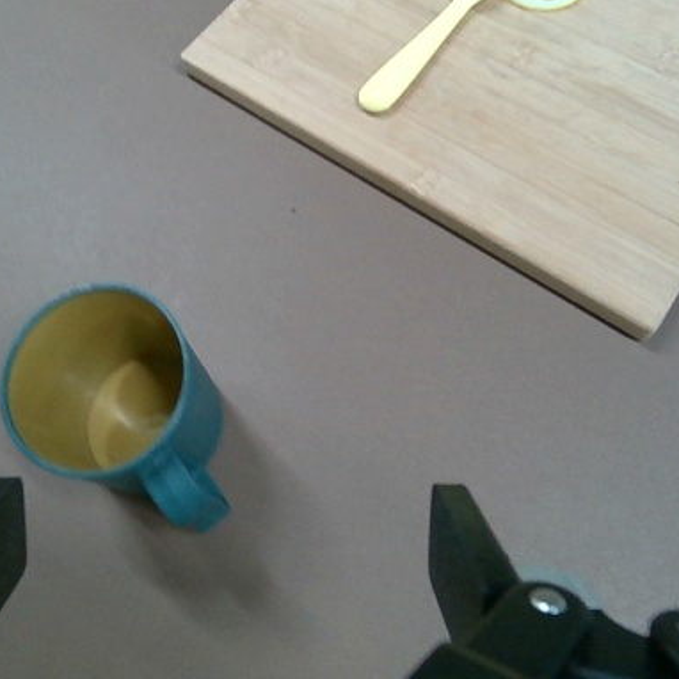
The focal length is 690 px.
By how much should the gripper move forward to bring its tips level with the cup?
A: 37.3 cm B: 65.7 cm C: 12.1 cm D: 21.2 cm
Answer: D
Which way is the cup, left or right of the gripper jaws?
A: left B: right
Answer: A
